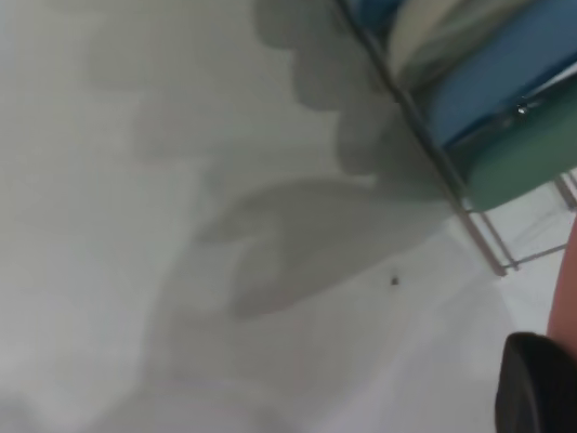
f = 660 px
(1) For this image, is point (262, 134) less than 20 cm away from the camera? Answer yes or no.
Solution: No
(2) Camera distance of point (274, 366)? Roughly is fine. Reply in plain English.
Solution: Roughly 29 cm.
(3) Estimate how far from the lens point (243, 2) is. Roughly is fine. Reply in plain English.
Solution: It's about 33 cm away.
